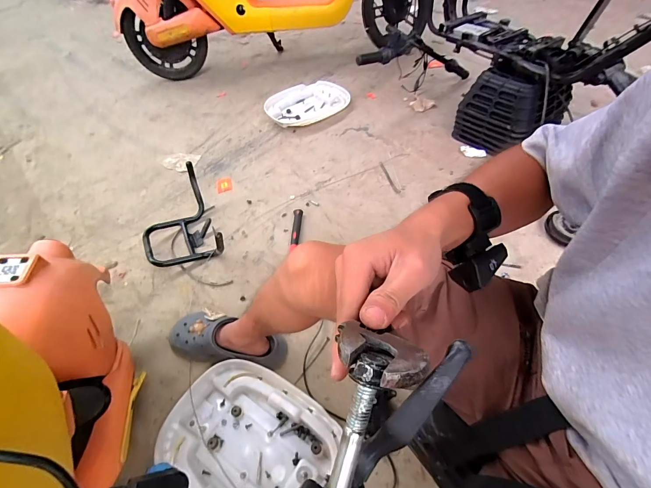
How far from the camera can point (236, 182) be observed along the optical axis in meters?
1.10

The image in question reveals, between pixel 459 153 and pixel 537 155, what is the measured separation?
0.85m

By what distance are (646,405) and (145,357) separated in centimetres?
84.5

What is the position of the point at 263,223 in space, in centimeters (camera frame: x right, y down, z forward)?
(-19.0, -6.4, 98.8)

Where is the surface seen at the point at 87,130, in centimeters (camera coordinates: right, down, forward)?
(-103.4, -49.1, 139.3)

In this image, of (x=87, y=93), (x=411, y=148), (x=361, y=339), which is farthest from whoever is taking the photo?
(x=87, y=93)

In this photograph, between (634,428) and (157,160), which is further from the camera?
(157,160)

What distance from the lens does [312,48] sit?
1779 mm

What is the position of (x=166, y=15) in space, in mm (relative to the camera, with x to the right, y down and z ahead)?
(-702, -1011, 1419)

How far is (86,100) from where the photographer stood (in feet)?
5.03

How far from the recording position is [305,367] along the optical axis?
71.8 cm

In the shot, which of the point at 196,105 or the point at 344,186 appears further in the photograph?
the point at 196,105

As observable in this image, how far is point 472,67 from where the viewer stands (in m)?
1.43

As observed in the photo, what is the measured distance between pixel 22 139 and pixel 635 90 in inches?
79.16

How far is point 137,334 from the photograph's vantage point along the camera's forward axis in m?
0.79

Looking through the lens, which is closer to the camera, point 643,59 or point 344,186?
point 344,186

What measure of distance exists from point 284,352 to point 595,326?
590mm

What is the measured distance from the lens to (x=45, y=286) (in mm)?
464

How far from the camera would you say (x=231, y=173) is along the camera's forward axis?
3.695 feet

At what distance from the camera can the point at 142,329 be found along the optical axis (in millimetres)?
804

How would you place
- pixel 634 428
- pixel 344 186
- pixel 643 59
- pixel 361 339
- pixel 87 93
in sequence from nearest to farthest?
pixel 361 339 < pixel 634 428 < pixel 344 186 < pixel 643 59 < pixel 87 93

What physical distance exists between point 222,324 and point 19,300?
1.130 feet

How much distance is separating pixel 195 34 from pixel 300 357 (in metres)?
1.51
